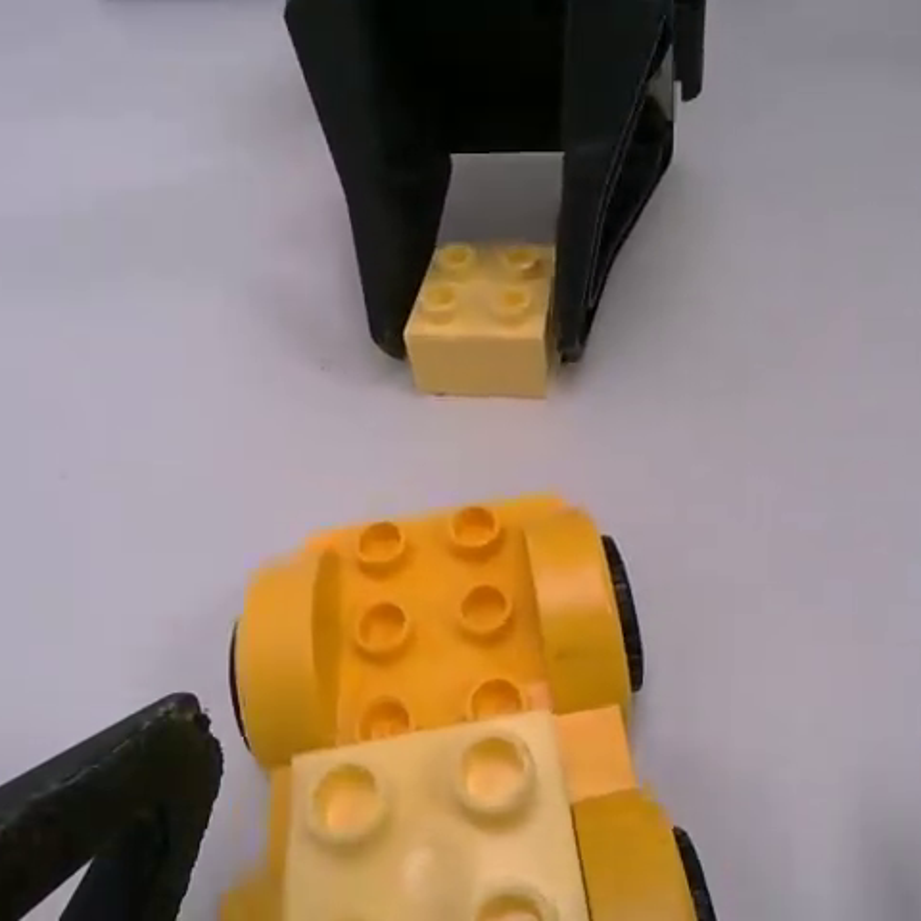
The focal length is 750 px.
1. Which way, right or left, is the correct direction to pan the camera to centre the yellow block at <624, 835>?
right
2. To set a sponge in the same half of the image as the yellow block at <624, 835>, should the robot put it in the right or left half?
right
